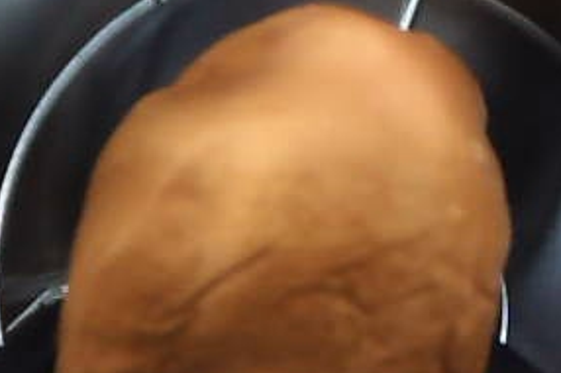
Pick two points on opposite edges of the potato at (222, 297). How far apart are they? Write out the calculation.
Physical size ≈ 4.3 cm
Edge pixels: (68, 287), (494, 316)
Apparent size = √((494 − 68)² + (316 − 287)²) = 427 px
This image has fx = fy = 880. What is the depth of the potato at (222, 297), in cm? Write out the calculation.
Distance from the camera = focal length × physical size ÷ apparent size = 880 × 4.3 ÷ 427 = 8.9 cm
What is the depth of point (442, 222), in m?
0.09
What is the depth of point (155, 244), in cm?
8.9
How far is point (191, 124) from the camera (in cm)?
9.2
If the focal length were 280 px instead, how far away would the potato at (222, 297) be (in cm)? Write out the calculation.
Distance from the camera = focal length × physical size ÷ apparent size = 280 × 4.3 ÷ 427 = 2.8 cm
